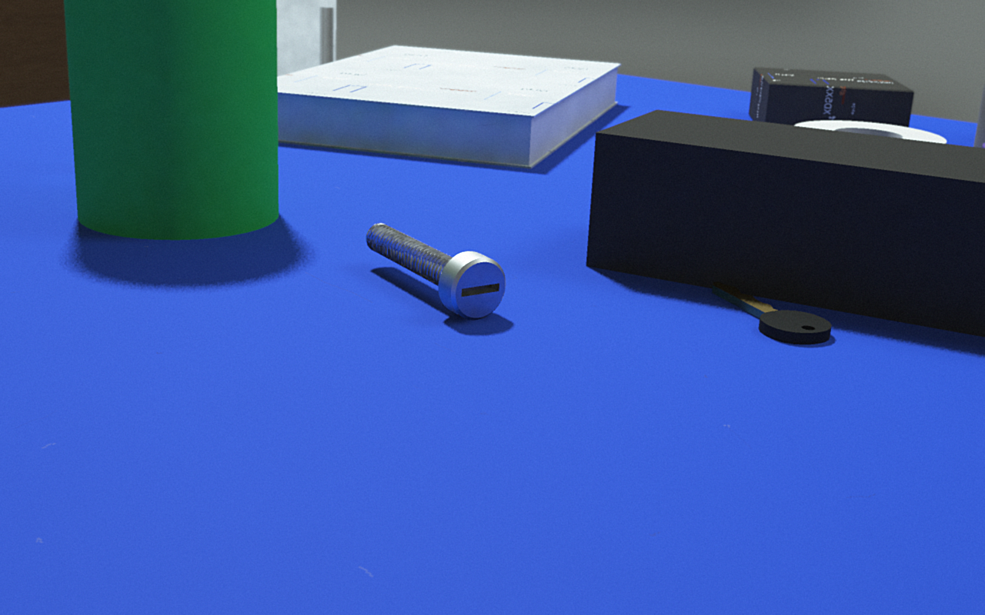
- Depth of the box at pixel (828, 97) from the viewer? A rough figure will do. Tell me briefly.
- 67 centimeters from the camera.
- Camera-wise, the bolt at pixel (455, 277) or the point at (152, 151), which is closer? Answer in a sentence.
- The bolt at pixel (455, 277) is nearer.
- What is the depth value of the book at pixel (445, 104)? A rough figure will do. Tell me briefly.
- Looks like 58 centimeters.
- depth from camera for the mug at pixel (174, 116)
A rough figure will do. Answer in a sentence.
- That's 41 centimeters.
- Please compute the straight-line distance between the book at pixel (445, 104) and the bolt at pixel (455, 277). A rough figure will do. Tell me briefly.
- Straight line: 24 centimeters.
